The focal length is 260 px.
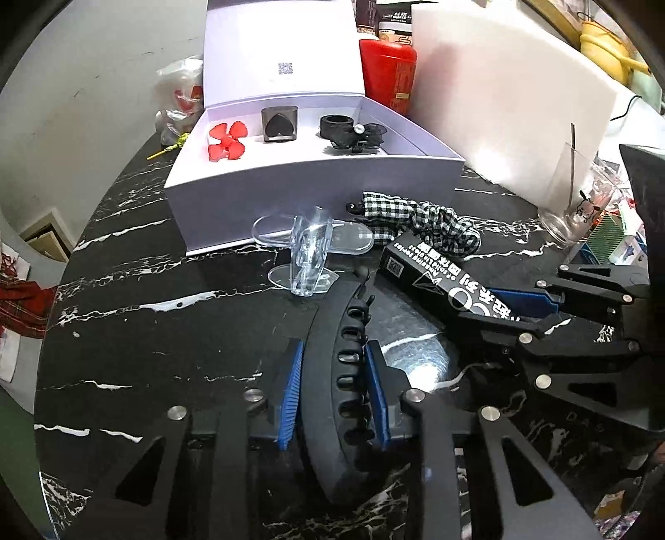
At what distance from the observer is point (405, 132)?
238 mm

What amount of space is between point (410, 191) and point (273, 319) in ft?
0.455

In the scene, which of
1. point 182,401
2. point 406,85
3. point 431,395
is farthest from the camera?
point 406,85

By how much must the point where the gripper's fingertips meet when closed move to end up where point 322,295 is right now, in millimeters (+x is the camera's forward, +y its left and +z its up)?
(25, 5, 26)

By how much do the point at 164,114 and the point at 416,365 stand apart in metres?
0.426

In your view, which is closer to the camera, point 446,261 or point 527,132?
point 446,261

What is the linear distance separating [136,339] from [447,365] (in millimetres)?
190

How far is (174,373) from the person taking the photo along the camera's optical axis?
0.381ft

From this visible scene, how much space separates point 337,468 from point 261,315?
9.4 cm

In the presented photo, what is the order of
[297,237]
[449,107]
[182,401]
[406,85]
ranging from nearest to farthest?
[182,401], [297,237], [449,107], [406,85]

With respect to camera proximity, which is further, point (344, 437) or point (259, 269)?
point (259, 269)

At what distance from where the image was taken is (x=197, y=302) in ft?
0.477

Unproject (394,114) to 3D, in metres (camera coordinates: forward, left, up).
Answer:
(0.246, -0.074, 0.195)

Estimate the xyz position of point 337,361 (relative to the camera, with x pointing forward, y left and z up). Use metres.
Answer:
(0.110, -0.003, -0.036)

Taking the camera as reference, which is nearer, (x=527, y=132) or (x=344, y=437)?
(x=344, y=437)

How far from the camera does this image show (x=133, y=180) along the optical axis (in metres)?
0.247

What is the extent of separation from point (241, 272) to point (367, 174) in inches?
4.23

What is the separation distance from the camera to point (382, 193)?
179 millimetres

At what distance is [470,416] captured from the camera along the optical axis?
6.8cm

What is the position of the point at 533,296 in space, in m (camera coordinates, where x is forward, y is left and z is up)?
(0.117, -0.121, -0.009)

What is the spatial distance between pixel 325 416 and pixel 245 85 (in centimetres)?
36.8

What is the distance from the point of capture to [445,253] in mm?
175

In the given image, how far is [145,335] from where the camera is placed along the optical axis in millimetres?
127

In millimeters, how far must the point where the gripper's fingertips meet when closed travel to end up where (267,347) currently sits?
34

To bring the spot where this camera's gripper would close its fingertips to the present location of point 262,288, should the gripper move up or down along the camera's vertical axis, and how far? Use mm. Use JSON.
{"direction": "up", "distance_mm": 30}

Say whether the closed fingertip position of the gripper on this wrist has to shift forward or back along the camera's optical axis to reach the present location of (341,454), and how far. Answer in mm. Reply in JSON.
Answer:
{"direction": "back", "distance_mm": 50}

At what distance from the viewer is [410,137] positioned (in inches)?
9.19
